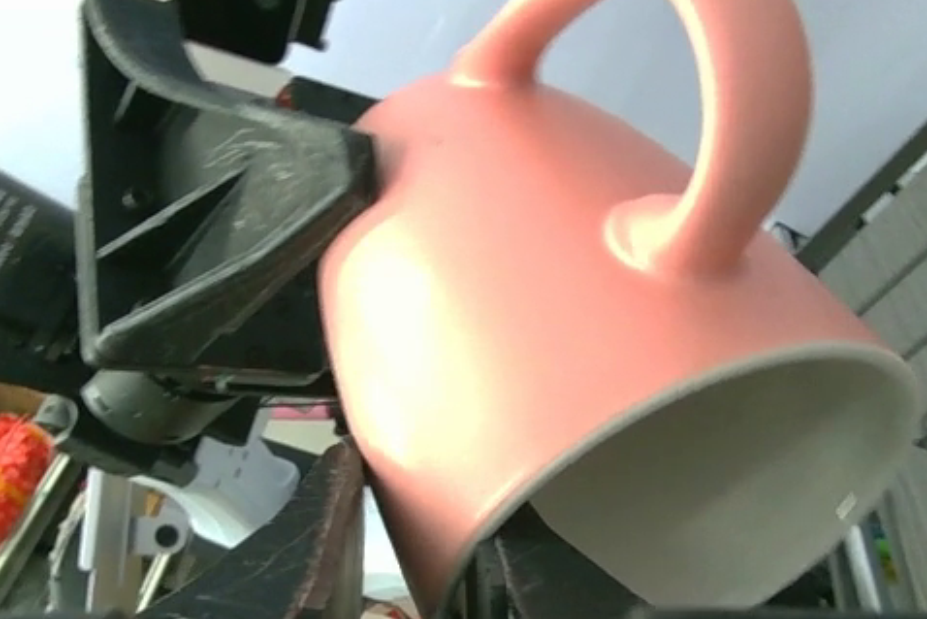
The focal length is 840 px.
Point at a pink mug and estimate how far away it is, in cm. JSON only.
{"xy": [604, 365], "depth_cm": 10.4}
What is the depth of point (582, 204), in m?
0.122
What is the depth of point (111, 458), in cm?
33.9
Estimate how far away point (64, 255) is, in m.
0.275
